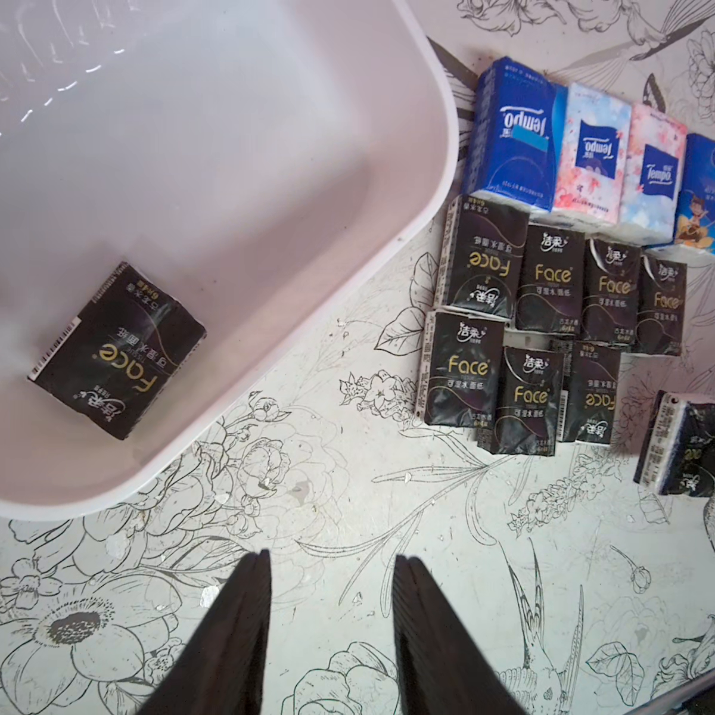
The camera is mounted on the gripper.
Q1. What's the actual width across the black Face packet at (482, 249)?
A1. 4.7 centimetres.

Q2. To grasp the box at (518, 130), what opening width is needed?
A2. 5.2 centimetres.

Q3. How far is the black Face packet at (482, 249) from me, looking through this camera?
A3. 23.3 centimetres.

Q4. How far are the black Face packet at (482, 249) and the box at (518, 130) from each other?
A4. 6.5 centimetres.

